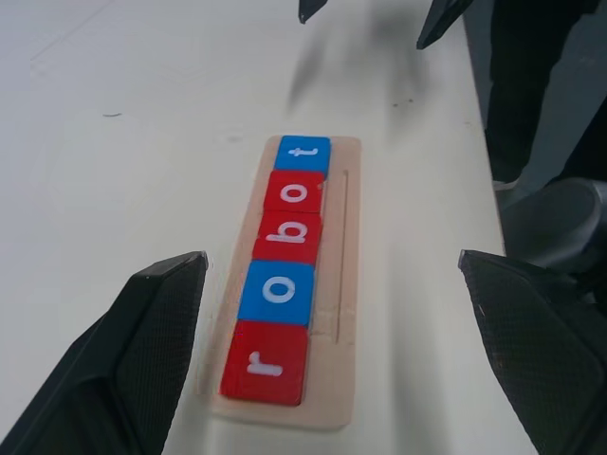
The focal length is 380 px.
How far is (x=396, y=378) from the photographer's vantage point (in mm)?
149

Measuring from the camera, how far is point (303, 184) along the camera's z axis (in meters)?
0.205

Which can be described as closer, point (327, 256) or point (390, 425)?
point (390, 425)

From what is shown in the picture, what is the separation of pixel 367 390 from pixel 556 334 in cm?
9.5

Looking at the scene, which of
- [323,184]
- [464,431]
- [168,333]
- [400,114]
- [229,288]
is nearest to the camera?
[168,333]

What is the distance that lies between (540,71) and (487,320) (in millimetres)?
1030

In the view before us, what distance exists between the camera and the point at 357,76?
0.291 metres

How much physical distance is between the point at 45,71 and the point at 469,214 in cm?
37.9

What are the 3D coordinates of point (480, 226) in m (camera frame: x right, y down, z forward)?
(0.092, -0.003, 0.193)

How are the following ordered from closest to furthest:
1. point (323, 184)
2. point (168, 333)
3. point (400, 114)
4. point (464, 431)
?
point (168, 333)
point (464, 431)
point (323, 184)
point (400, 114)

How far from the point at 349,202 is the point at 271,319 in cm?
8.1

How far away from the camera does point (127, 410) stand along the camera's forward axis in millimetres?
62

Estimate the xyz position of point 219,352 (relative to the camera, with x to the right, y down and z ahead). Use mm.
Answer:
(-35, 50, 155)

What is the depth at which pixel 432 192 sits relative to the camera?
21.1 centimetres

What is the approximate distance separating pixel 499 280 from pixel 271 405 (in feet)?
0.314

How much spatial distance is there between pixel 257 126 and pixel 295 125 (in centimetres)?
2.7

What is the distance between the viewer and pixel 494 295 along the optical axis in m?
0.087

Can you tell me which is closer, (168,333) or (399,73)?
(168,333)

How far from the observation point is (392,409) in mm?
142

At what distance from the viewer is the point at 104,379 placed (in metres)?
0.058

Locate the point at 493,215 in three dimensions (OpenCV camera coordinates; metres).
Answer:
(0.101, -0.008, 0.197)

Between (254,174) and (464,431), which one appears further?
(254,174)

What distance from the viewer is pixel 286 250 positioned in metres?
0.178
